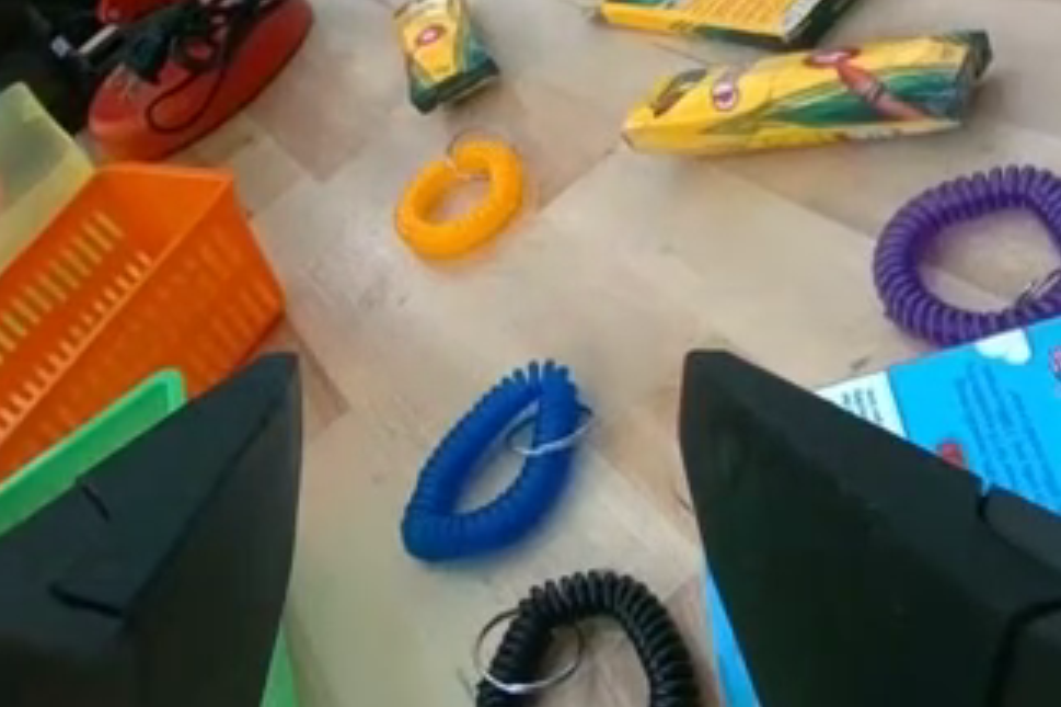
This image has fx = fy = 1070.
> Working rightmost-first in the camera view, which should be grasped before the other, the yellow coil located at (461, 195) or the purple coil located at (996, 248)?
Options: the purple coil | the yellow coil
the purple coil
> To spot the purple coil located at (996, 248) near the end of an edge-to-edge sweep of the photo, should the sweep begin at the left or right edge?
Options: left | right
left
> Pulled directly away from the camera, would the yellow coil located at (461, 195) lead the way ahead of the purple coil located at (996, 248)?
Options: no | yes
yes
